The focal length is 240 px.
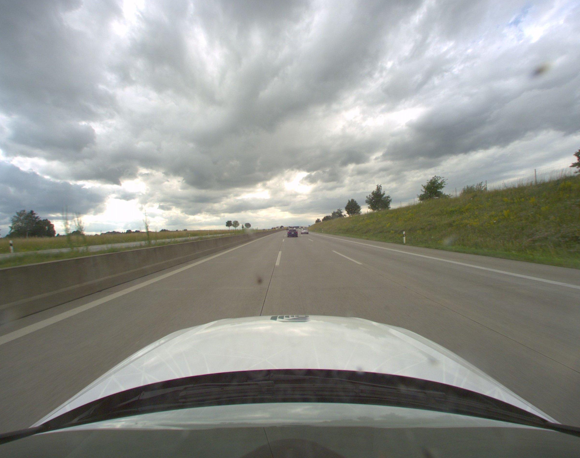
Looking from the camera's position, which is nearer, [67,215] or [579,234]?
[67,215]

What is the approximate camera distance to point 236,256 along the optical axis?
43.2 ft

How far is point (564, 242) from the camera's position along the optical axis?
477 inches

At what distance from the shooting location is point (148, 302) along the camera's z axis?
488cm

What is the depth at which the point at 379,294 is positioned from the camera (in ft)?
17.3

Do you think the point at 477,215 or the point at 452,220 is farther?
the point at 452,220

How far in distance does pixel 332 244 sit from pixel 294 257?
30.1ft

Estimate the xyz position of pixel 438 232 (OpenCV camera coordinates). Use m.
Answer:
(14.24, 0.28, 22.86)

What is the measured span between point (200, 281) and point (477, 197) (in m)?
31.2

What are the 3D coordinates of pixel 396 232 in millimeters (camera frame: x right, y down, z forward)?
(13832, 466, 30739)

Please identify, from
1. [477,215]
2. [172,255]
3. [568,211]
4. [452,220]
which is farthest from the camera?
[452,220]

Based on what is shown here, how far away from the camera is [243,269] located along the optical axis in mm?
8847

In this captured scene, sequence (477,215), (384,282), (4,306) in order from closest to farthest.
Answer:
(4,306) < (384,282) < (477,215)

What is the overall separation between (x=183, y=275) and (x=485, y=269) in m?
10.1

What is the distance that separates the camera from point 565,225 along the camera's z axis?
12.6 meters

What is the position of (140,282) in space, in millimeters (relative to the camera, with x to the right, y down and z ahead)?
(-4386, 1533, 6869)

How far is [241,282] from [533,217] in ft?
65.2

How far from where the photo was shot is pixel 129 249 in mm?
8492

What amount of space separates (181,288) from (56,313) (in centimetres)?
230

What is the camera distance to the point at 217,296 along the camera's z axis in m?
5.21

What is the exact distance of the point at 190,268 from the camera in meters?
9.14

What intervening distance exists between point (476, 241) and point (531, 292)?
45.1ft

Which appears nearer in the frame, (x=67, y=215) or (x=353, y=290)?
(x=353, y=290)
